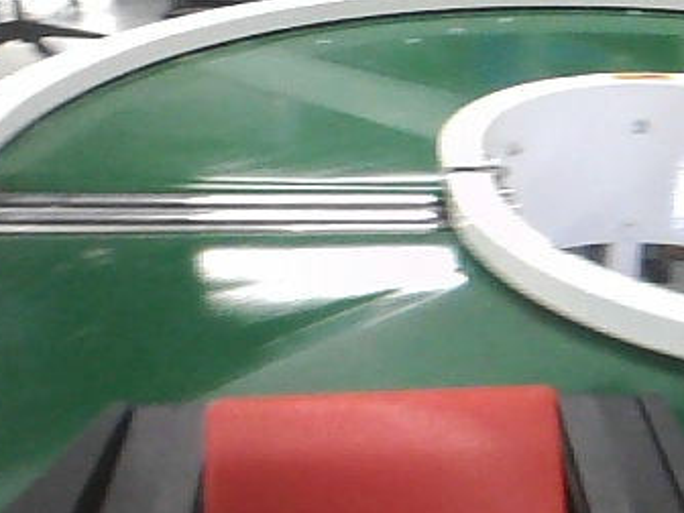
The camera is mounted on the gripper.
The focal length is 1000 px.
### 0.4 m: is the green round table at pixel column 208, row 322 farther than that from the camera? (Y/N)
Y

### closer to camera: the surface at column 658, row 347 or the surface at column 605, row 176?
surface at column 658, row 347

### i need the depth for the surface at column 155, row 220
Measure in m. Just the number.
0.992

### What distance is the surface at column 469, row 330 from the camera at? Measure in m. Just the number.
0.810

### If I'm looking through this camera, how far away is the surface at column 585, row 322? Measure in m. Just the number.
0.800

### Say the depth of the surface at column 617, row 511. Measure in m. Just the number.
0.096

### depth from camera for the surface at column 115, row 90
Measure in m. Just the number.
1.335

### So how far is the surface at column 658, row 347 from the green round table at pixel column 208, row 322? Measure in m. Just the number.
0.356

